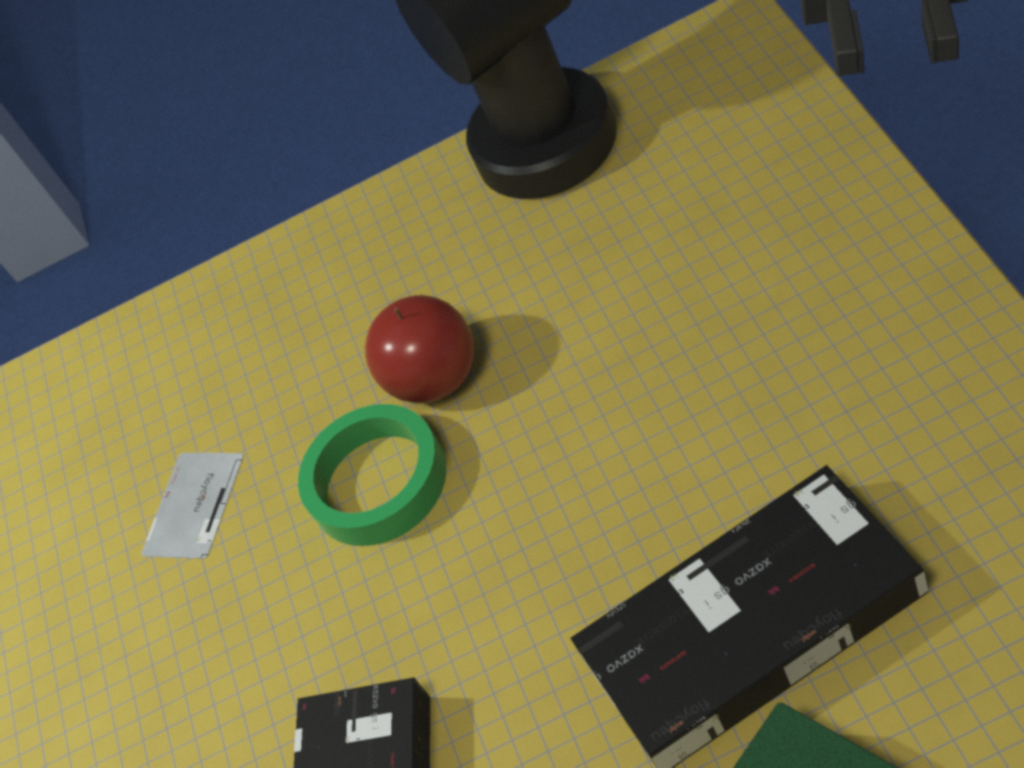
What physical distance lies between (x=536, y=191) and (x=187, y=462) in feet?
1.066

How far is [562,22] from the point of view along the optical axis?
9.179 ft

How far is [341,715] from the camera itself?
949 millimetres

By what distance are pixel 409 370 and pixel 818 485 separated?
28.7 cm

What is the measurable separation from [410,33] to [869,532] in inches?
85.50

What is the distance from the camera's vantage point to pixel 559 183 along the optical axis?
1.179 metres

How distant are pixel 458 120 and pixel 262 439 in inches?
65.67

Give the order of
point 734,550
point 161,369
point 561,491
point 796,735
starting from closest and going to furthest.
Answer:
point 796,735, point 734,550, point 561,491, point 161,369

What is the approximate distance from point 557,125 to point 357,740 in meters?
0.482

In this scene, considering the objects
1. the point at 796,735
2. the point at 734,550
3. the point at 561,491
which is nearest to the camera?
the point at 796,735

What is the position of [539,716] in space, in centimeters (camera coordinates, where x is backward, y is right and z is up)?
(-94.0, 1.6, -19.7)

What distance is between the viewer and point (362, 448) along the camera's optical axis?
1106 mm

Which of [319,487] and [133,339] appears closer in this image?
[319,487]

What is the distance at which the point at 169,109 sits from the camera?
9.886 ft

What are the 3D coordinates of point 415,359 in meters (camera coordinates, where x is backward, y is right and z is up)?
(-1.059, -0.064, 0.016)

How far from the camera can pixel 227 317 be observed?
122.7 centimetres

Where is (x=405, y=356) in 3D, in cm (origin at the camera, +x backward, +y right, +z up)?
(-106.0, -7.1, 1.8)

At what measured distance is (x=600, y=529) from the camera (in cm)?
100.4

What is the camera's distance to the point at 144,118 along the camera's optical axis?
9.913 feet

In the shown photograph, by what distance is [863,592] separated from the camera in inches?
34.95

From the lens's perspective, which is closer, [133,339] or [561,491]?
[561,491]

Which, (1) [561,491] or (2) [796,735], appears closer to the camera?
(2) [796,735]

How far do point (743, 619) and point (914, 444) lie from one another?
0.164 m
